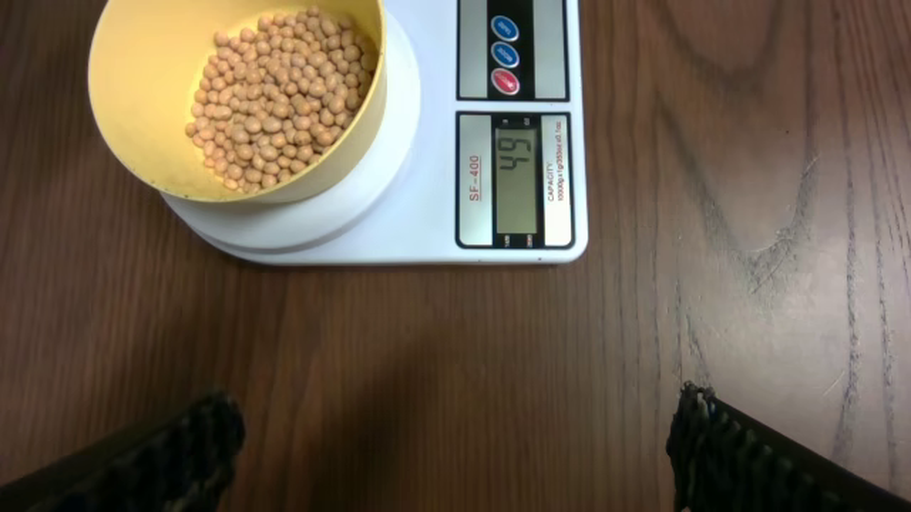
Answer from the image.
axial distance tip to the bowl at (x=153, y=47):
14.4 cm
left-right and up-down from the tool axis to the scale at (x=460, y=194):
0.1 cm to the right and 0.4 cm up
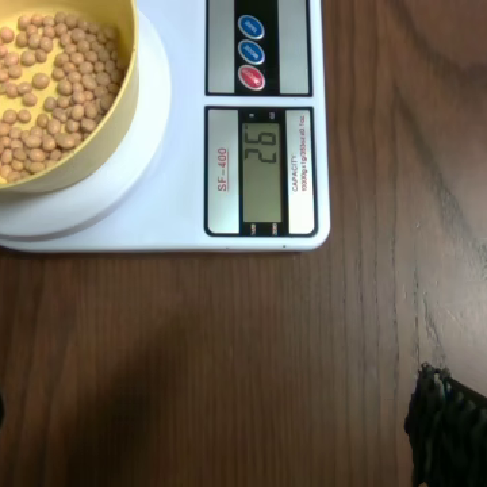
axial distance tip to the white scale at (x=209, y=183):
13.9 cm
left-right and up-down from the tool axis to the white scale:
0.1 cm to the right and 0.3 cm up
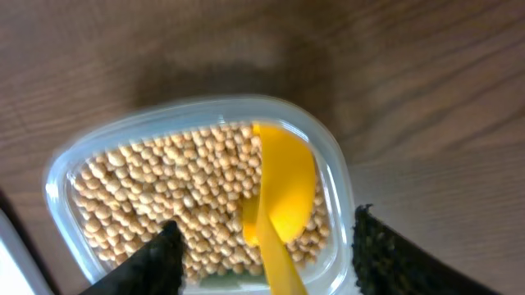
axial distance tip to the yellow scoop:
3.5 cm
